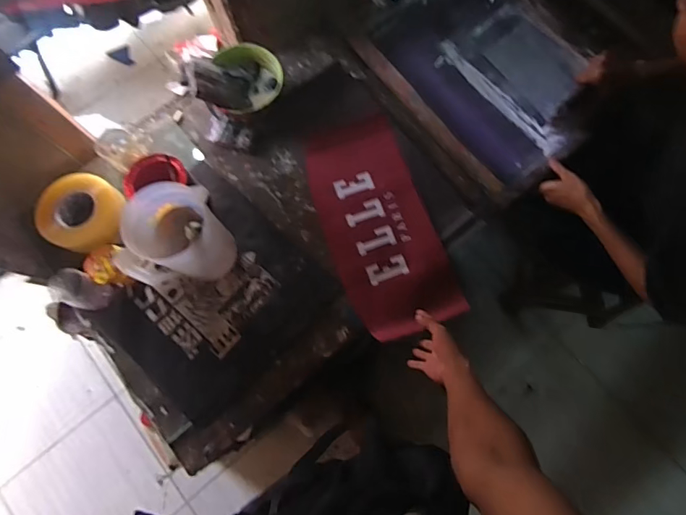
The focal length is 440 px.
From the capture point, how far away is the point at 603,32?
0.993m

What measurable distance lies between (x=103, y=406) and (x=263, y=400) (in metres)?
0.849

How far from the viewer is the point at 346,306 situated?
88.6cm

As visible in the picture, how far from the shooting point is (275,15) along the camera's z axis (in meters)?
1.026

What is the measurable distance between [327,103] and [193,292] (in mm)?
483

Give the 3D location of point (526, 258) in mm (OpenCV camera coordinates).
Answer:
(593, 3, 1374)

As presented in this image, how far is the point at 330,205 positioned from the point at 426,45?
1.505ft

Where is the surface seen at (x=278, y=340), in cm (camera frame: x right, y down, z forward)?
(-11.8, 15.6, 87.5)

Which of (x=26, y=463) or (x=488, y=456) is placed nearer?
(x=488, y=456)

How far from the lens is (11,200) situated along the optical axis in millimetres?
967

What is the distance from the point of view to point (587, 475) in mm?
1334

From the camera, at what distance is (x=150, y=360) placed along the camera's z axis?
0.886m

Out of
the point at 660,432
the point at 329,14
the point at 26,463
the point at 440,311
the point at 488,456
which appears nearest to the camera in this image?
the point at 488,456

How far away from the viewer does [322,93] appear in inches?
37.66

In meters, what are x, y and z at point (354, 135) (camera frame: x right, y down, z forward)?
(0.030, -0.270, 0.964)

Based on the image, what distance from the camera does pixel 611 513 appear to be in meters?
1.282

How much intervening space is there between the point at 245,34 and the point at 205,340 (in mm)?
687

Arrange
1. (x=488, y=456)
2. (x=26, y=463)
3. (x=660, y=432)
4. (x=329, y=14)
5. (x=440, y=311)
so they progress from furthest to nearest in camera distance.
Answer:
1. (x=26, y=463)
2. (x=660, y=432)
3. (x=329, y=14)
4. (x=440, y=311)
5. (x=488, y=456)

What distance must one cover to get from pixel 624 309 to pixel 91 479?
165.6 cm

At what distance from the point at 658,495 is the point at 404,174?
47.76 inches

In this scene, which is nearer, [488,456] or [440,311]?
[488,456]

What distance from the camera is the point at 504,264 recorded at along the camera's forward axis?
4.579ft

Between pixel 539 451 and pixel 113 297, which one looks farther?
pixel 539 451
